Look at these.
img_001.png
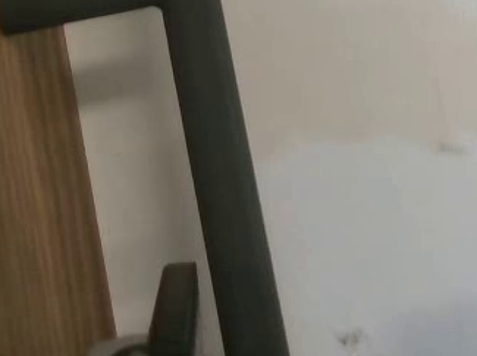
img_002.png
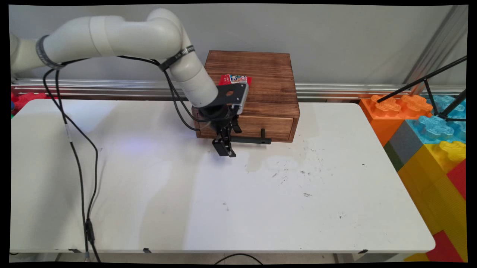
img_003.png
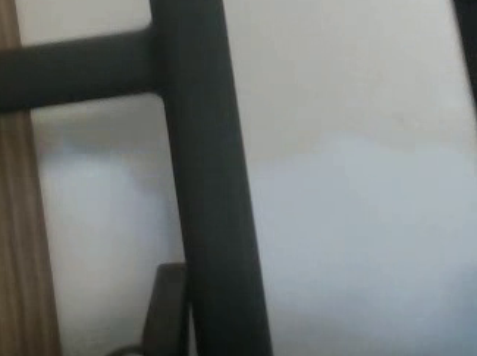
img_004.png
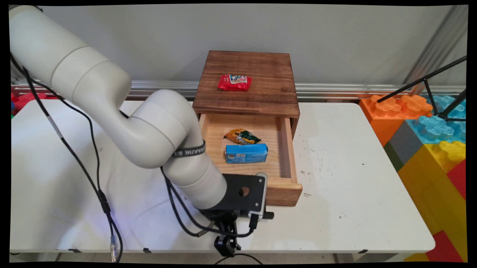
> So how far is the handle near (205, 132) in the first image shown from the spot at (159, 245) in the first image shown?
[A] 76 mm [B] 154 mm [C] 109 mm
A
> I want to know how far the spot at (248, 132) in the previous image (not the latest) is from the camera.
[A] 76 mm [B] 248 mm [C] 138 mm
B
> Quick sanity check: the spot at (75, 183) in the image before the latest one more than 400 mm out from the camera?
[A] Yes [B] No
B
